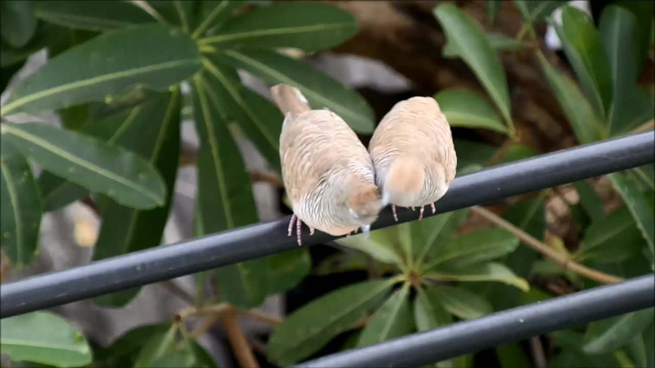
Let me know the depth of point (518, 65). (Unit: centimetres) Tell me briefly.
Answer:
Point (518, 65) lies at roughly 117.3 centimetres from the camera.
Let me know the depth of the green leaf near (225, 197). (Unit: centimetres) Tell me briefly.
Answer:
The green leaf near (225, 197) lies at roughly 93.0 centimetres from the camera.
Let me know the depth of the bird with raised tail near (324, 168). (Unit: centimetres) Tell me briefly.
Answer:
The bird with raised tail near (324, 168) lies at roughly 62.5 centimetres from the camera.
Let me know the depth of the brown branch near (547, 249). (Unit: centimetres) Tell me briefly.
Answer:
The brown branch near (547, 249) lies at roughly 92.0 centimetres from the camera.
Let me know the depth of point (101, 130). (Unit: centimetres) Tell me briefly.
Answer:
Point (101, 130) lies at roughly 92.2 centimetres from the camera.
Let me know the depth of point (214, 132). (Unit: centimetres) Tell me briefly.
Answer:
Point (214, 132) lies at roughly 94.6 centimetres from the camera.
